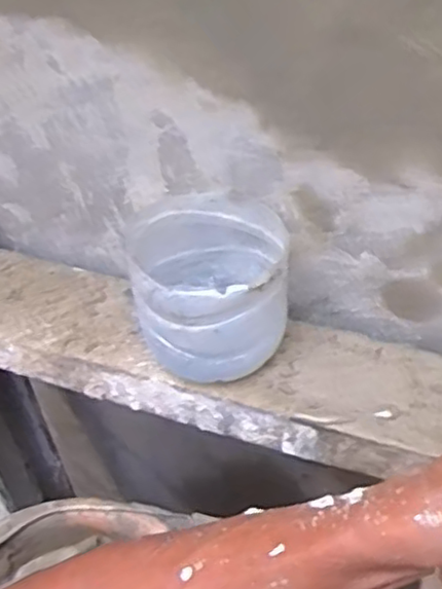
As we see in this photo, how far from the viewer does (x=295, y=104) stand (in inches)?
13.07

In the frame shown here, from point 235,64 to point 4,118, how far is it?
0.17 meters

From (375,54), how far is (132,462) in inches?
25.68

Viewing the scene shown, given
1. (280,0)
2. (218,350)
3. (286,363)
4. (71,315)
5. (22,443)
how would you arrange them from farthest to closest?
(22,443)
(71,315)
(286,363)
(218,350)
(280,0)

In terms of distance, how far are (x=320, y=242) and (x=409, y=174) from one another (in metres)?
0.08

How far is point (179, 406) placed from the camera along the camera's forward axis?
42.6cm

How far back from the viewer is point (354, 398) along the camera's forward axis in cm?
39.5

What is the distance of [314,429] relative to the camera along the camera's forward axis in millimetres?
390

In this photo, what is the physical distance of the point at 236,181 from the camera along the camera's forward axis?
39.3 cm

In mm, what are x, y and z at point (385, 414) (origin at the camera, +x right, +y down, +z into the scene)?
(93, 68, 384)

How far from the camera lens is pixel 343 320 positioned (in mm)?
454

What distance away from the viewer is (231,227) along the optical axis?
42.0 cm

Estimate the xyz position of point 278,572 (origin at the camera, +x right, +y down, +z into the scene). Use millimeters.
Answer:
(25, 122, 304)

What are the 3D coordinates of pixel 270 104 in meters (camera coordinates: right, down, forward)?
(0.024, -0.092, 0.337)

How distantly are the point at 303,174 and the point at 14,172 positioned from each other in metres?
0.21

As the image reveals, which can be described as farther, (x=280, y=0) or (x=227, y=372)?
(x=227, y=372)

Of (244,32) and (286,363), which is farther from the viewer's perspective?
(286,363)

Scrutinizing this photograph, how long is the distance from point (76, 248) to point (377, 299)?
0.22 m

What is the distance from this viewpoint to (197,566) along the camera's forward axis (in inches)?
12.73

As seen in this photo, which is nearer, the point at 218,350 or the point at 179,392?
the point at 218,350

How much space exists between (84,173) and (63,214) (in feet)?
0.17

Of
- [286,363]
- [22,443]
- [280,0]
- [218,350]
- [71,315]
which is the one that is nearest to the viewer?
[280,0]

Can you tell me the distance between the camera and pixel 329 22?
29.0cm
